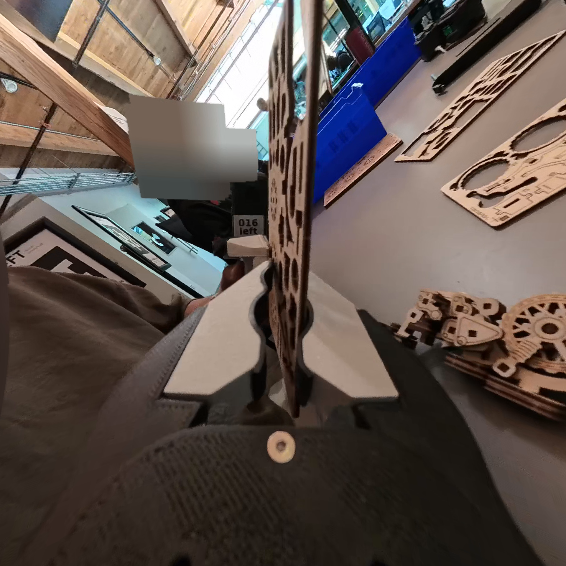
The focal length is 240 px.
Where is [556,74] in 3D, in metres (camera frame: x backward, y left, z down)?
(-0.220, -0.253, -0.193)

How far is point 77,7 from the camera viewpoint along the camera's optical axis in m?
2.646

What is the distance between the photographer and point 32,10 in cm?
150.7

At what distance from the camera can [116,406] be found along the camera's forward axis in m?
0.061

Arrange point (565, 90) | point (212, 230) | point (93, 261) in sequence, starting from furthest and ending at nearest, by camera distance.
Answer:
point (212, 230)
point (93, 261)
point (565, 90)

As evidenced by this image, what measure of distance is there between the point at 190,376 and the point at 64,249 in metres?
0.846

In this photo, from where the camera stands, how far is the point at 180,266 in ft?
15.239

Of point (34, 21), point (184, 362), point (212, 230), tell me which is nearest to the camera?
point (184, 362)

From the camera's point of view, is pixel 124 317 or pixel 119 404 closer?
pixel 119 404

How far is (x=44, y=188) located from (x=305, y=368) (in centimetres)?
491.6

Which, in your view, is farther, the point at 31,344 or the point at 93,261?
the point at 93,261

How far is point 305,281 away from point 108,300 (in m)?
0.326

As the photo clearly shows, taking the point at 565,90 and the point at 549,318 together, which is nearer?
the point at 549,318

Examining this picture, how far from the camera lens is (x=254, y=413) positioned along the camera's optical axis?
0.233 metres

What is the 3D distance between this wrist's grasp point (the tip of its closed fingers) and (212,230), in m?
1.071

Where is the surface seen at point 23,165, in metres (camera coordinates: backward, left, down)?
(-3.025, 3.306, -1.496)

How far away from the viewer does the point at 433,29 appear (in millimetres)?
539

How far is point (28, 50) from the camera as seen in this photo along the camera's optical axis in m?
1.414

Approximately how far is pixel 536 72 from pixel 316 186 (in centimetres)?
34.8

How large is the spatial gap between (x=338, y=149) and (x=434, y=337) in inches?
18.09

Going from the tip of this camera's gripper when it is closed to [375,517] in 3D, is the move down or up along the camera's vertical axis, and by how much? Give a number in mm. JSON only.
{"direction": "down", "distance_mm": 55}

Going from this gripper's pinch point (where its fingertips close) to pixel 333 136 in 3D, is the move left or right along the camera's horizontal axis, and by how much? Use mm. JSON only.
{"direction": "right", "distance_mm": 100}

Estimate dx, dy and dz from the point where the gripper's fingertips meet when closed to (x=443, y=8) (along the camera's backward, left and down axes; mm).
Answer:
(-370, -354, -589)

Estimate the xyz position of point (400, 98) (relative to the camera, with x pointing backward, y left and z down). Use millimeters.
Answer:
(-575, -285, -447)

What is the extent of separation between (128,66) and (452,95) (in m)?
5.485

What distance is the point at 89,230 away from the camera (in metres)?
3.408

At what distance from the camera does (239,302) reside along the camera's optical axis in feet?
0.318
